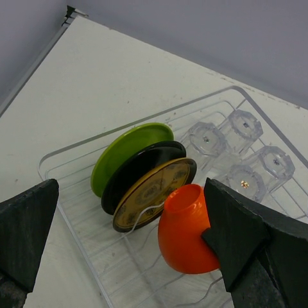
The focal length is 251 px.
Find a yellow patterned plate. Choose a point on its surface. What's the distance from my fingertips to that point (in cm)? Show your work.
Where the fingertips would meet: at (128, 197), depth ≈ 14.8 cm
Yellow patterned plate: at (155, 196), depth ≈ 36.5 cm
Ahead = object depth - fingertip depth = 36.5 - 14.8 = 21.7 cm
Right of the fingertips ≈ 2.6 cm
Down from the fingertips ≈ 3.4 cm
Total distance = √(ahead² + right² + down²) = √(21.7² + 2.6² + 3.4²) = 22.1 cm
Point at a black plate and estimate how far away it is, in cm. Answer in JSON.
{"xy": [139, 174], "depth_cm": 31.9}
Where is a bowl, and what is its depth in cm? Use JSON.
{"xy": [190, 231], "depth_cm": 25.6}
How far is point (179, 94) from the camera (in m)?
0.596
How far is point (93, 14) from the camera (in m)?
0.665
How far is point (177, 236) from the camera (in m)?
0.263
